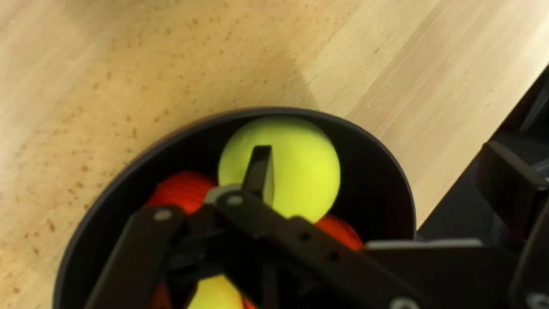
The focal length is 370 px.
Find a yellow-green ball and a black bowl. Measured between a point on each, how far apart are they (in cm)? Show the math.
Yellow-green ball: at (305, 163), depth: about 16.9 cm
Black bowl: at (373, 205), depth: about 22.8 cm
Difference across the image: about 4.8 cm
Depth difference = 22.8 - 16.9 = 5.9 cm
Straight-line distance = sqrt(difference across the image^2 + depth difference^2) = sqrt(4.8^2 + 5.9^2) = 7.6 cm
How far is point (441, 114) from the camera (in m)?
0.28
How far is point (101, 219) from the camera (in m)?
0.14
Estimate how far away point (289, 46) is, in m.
0.21
